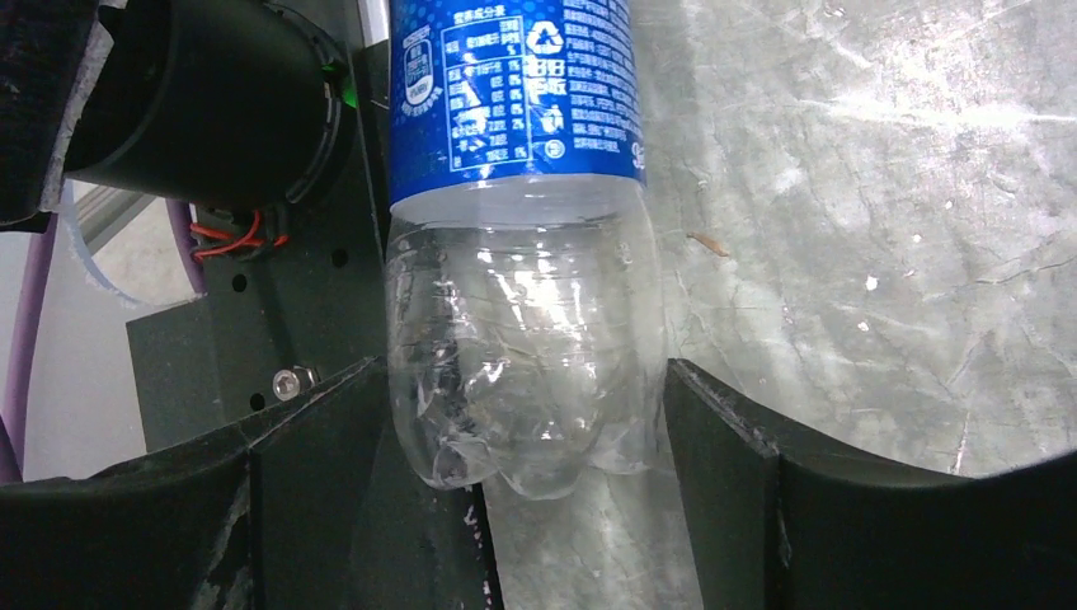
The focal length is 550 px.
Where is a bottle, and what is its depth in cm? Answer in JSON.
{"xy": [525, 278], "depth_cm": 12.1}
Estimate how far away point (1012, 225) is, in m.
0.13
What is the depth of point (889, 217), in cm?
13.9
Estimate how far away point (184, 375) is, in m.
0.20
